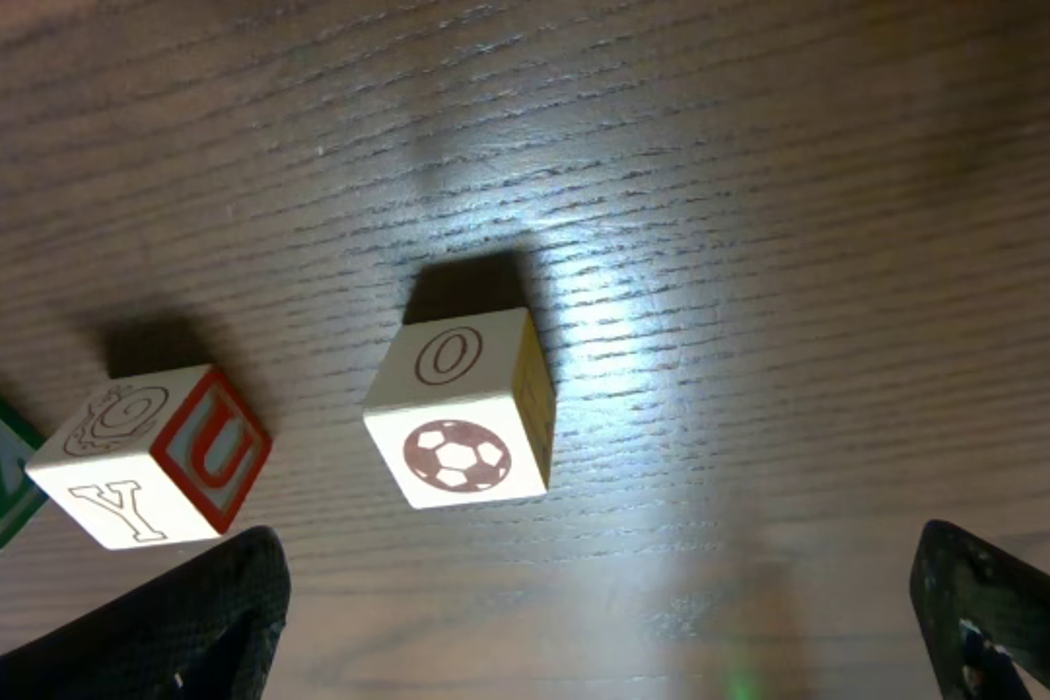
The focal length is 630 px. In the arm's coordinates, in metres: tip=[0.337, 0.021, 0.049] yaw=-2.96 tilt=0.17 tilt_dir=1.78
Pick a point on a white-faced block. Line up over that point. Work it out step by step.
White-faced block: pixel (461, 395)
Going straight down, the gripper lands at: (587, 349)
Gap right in the picture ≈ -0.023 m
Gap up in the picture ≈ 0.008 m (as if seen from straight overhead; perspective puts the point's pixel below the landing spot)
Picture right, in the arm's axes = (cos(yaw), sin(yaw)) = (cos(-2.96), sin(-2.96)) = (-0.984, -0.181)
Picture up, in the arm's axes = (-sin(yaw), cos(yaw)) = (0.181, -0.984)
Move = gap right × picture right + gap up × picture up = -0.023 × (-0.984, -0.181) + 0.008 × (0.181, -0.984) = (0.024, -0.004) m
New position = tip + move = (0.337, 0.021) + (0.024, -0.004) = (0.361, 0.017) m
Length of the move = √(0.024² + (-0.004)²) = 0.024 m
Lined up before moving (within 0.02 m)? 0.024 ≥ 0.02, so no
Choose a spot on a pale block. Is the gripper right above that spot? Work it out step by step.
Pale block: pixel (6, 498)
Going straight down, the gripper lands at: (587, 349)
Gap right in the picture ≈ -0.145 m
Gap up in the picture ≈ -0.038 m
Picture right, in the arm's axes = (cos(yaw), sin(yaw)) = (cos(-2.96), sin(-2.96)) = (-0.984, -0.181)
Picture up, in the arm's axes = (-sin(yaw), cos(yaw)) = (0.181, -0.984)
Move = gap right × picture right + gap up × picture up = -0.145 × (-0.984, -0.181) + (-0.038) × (0.181, -0.984) = (0.136, 0.064) m
New position = tip + move = (0.337, 0.021) + (0.136, 0.064) = (0.473, 0.085) m
Length of the move = √(0.136² + 0.064²) = 0.150 m
Lined up (within 0.02 m)? 0.150 ≥ 0.02, so no
